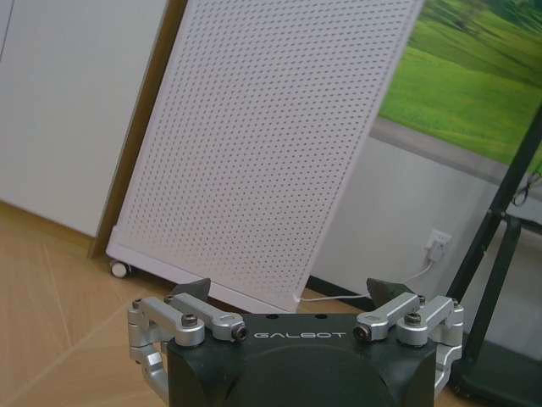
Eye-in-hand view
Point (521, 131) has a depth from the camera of 1.30 m.
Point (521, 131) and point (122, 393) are 1.57 m apart.
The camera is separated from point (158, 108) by 0.88 m.
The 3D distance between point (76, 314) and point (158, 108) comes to 0.54 m.
